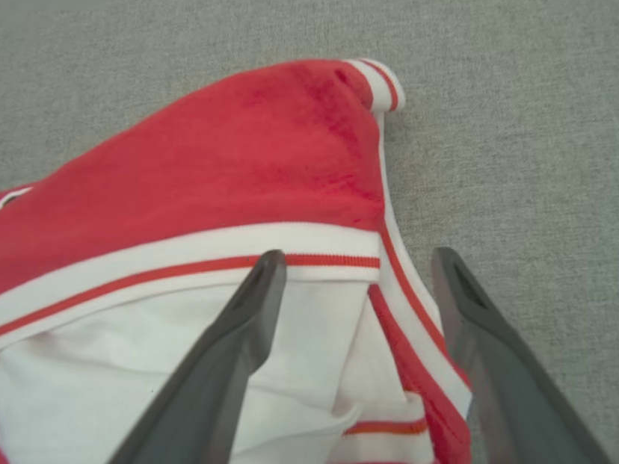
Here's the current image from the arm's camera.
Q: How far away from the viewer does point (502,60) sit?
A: Its depth is about 15 centimeters.
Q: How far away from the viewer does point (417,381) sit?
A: Its depth is about 11 centimeters.
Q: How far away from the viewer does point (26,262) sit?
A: Its depth is about 14 centimeters.
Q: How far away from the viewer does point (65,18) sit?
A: Its depth is about 23 centimeters.
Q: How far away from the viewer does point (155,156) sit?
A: Its depth is about 13 centimeters.
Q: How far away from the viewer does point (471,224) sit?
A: Its depth is about 13 centimeters.
